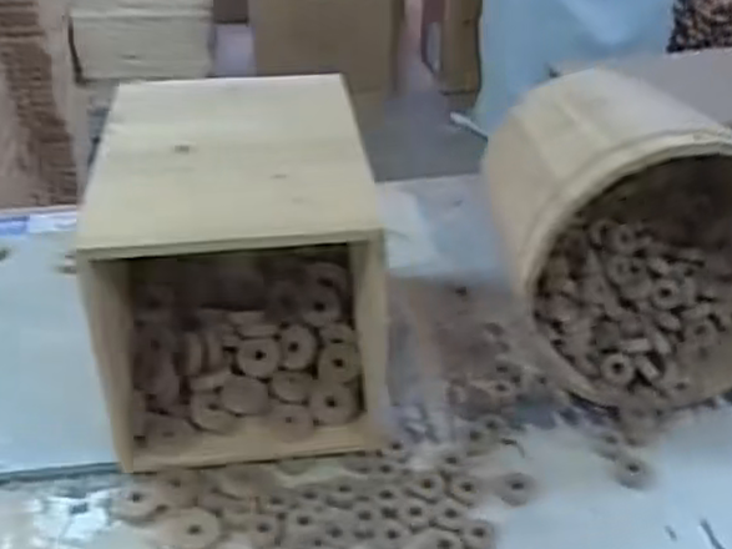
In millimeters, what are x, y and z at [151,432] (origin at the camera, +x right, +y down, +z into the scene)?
(-162, 119, 649)

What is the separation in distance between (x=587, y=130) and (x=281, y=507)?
0.36 metres

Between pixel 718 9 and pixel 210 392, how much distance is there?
2.26m

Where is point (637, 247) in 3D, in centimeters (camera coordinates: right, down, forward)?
(22.7, -2.2, 72.5)

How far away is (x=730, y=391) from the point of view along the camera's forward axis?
705 mm

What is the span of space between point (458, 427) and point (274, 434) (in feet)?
0.48

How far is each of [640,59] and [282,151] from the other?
5.894ft

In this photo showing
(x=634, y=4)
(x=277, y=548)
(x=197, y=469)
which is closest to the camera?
(x=277, y=548)

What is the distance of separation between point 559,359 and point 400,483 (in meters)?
0.17

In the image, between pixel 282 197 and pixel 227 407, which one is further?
pixel 227 407

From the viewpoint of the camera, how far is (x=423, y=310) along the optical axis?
827mm

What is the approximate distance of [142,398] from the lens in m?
0.66

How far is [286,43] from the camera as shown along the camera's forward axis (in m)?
2.20

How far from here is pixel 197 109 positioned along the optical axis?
2.308 feet

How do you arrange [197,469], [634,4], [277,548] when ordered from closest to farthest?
[277,548] → [197,469] → [634,4]

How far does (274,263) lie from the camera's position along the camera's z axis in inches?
28.45

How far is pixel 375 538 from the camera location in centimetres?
59.2

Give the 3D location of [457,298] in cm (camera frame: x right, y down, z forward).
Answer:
(8.8, 2.4, 83.6)

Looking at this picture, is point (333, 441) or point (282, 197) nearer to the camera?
point (282, 197)

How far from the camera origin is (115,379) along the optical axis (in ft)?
1.98

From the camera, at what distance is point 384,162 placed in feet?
7.43

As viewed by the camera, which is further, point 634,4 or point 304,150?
point 634,4

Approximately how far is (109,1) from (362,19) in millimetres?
733
